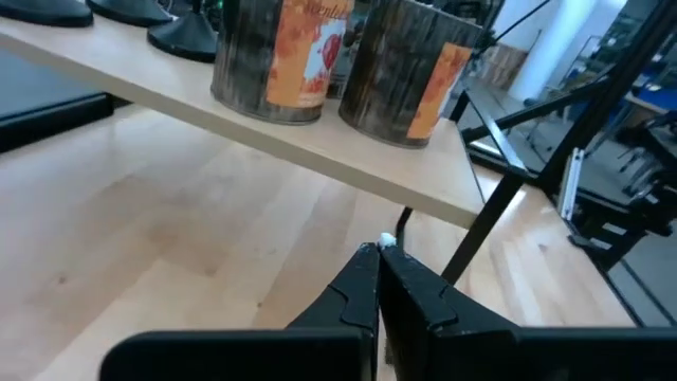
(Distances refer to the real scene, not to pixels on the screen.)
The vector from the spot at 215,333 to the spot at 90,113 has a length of 19.4 inches.
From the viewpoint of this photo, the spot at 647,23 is 23.8 inches away.
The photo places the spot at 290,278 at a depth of 12.0 inches.
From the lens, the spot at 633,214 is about 29.1 inches away.
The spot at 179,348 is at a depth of 1.4 inches.
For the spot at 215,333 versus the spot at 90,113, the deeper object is the spot at 90,113.
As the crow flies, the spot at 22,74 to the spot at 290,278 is 16.0 inches.
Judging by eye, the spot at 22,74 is 15.8 inches from the camera.
